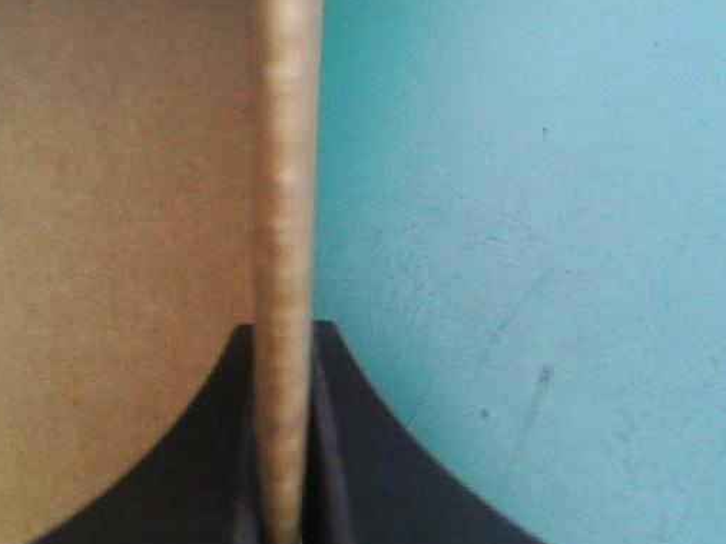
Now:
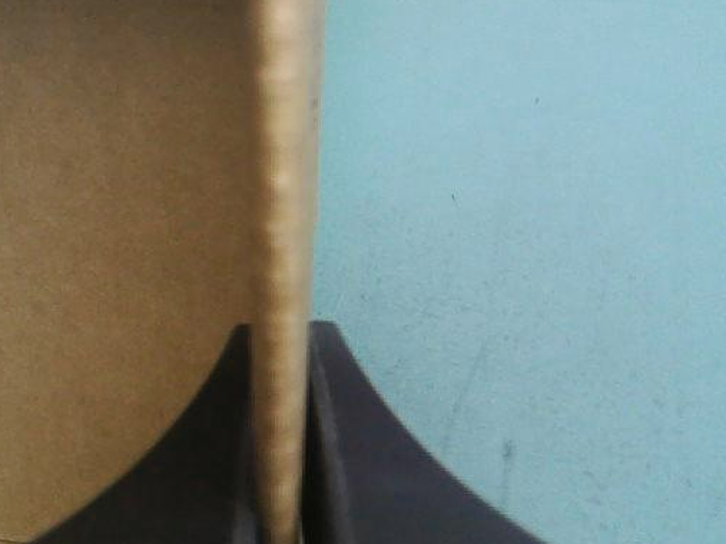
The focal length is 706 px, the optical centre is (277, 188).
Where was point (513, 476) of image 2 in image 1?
[545, 397]
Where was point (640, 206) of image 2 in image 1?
out of view
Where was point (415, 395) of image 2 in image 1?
[464, 308]
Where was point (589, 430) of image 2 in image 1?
[633, 371]
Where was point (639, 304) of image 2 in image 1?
[719, 261]
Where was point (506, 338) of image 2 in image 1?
[568, 271]
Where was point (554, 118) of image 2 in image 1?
[673, 62]
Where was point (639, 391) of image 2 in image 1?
[696, 344]
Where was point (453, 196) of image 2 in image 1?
[544, 128]
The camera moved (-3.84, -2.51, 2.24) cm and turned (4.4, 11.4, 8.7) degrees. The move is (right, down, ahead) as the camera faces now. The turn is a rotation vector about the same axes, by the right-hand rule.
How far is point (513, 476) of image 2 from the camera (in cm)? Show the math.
Same point in image 1: (545, 397)
Lens distortion: small
With the camera's turn undone = (545, 397) rotated by (-4.4, -11.4, -8.7) degrees = (429, 412)
Parallax in x = 429 − 513 = -84 px
Pixels from centre = 429 − 277 = 152 px
Depth = (focal length × move right − pixels from centre × move ahead) / parallax = (706 × (-3.84) − 152 × 2.24) / (-84) = (-2711.04 − 340.48) / (-84) = -3051.52 / (-84) = 36.3 cm
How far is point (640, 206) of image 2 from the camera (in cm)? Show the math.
Same point in image 1: out of view, so can't triangulate
Depth ≈ 41.8 cm
